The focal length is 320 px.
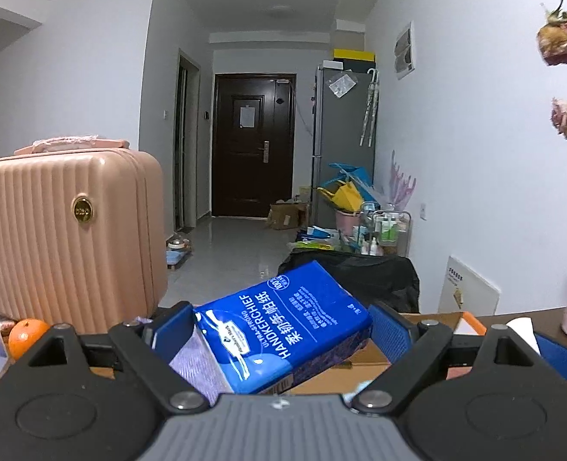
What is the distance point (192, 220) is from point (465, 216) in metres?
3.19

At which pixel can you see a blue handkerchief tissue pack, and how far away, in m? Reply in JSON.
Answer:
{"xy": [284, 327], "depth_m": 0.137}

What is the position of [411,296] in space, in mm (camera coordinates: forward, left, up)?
(1031, -438, -227)

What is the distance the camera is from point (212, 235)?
3.79 meters

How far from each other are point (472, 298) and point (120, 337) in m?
1.28

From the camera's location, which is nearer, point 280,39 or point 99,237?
point 99,237

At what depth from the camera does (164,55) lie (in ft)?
8.55

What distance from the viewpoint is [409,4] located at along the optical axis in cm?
165.2

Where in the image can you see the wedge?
(520, 325)

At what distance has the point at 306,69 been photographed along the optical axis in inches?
166.17

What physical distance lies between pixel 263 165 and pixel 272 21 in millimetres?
2051

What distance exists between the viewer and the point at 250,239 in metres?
3.68

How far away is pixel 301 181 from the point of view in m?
4.66

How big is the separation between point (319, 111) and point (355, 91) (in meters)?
0.39

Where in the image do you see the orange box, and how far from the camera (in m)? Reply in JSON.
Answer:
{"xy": [473, 324], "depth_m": 0.309}

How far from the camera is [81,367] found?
2.60 inches

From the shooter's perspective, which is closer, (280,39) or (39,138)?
(39,138)

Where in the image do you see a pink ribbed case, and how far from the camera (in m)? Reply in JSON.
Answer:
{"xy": [64, 232], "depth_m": 0.297}

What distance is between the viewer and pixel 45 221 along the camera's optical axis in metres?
0.29

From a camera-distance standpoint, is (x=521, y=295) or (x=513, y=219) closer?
(x=521, y=295)

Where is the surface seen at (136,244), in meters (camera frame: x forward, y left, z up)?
(0.340, 0.167, -0.016)
